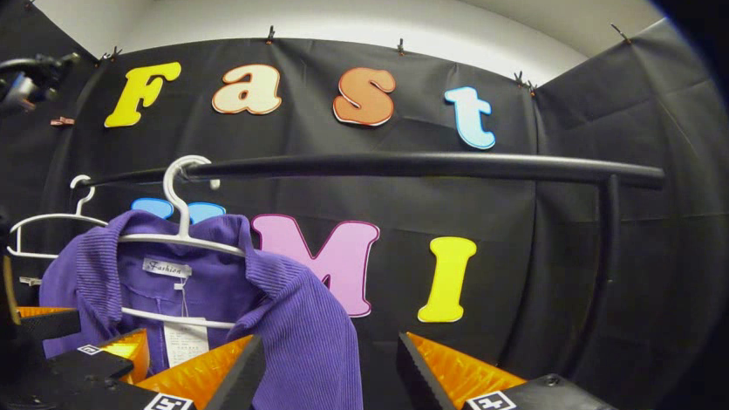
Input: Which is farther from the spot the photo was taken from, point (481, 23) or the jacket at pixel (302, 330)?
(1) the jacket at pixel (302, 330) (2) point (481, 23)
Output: 2
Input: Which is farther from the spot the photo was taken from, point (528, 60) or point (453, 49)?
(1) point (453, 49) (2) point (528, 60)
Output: 2
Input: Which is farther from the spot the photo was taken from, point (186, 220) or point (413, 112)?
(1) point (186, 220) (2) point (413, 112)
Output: 2
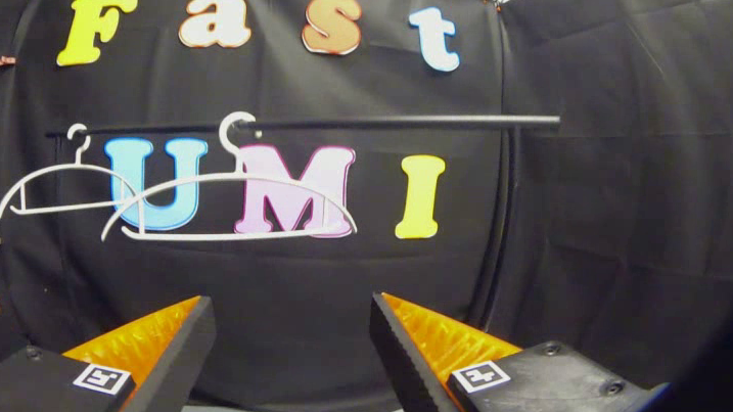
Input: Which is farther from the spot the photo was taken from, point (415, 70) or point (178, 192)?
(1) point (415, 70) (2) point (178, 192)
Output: 1
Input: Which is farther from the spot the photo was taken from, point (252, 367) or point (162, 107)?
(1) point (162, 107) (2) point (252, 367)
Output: 2
